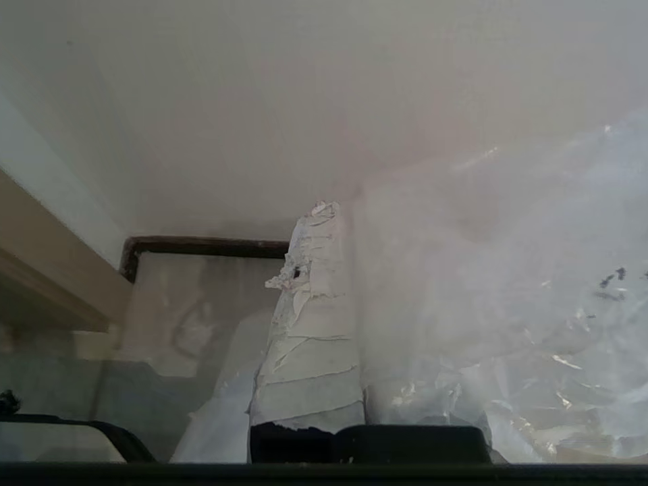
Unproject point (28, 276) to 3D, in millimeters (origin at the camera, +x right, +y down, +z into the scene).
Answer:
(-350, 39, 497)

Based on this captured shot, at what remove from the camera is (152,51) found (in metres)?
0.396

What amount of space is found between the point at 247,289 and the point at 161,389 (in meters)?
0.207

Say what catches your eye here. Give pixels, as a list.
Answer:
- trash bag (520,316)

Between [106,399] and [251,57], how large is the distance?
0.561 meters

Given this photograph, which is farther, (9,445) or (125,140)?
(125,140)

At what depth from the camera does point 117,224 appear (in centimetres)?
70.2

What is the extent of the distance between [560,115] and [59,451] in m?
0.592

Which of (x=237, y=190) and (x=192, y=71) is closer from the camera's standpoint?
(x=192, y=71)

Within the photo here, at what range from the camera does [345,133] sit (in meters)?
0.488

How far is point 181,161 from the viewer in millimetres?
550

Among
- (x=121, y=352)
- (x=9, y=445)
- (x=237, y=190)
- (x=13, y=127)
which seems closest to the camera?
(x=9, y=445)

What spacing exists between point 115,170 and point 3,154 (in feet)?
0.460

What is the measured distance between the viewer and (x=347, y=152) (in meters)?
0.518

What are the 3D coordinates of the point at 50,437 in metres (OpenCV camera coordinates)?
(-0.262, 0.187, 0.404)

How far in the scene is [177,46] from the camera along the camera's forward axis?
15.36 inches

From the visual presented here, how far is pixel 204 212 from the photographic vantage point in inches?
26.50

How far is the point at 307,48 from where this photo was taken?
15.25 inches
